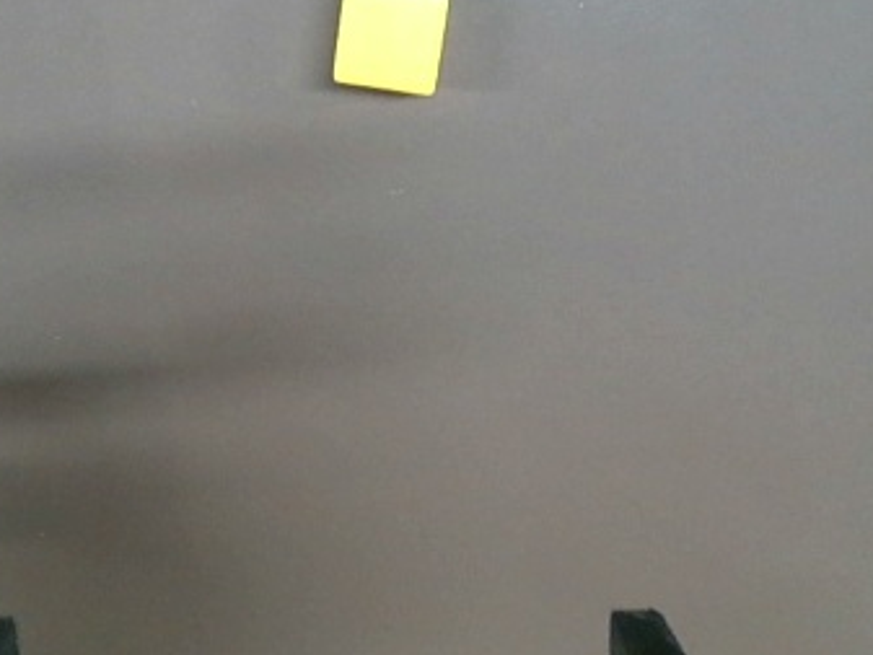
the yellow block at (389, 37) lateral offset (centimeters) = 2 right
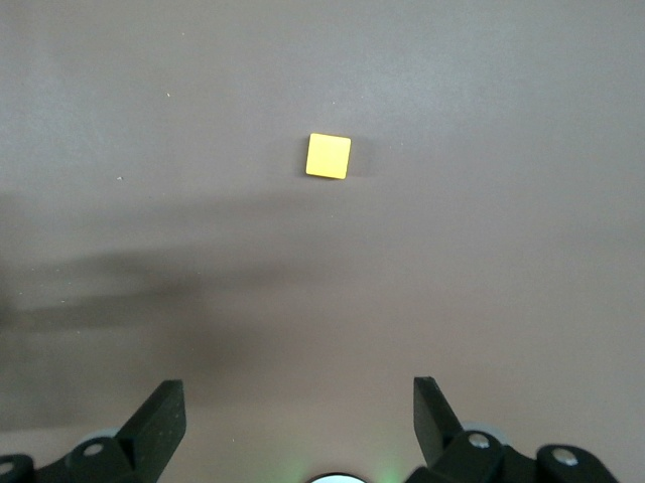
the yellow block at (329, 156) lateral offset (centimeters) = 2 right
